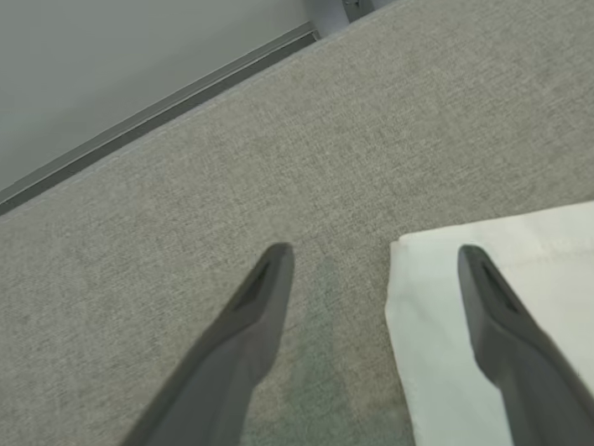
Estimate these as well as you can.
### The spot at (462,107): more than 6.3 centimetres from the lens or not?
yes

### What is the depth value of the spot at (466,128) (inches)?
about 5.9 inches

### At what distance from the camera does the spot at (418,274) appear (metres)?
about 0.135 metres

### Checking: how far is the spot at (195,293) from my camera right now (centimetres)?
about 15.5 centimetres

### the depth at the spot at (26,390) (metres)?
about 0.159 metres

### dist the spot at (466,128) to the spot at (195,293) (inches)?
about 4.7 inches

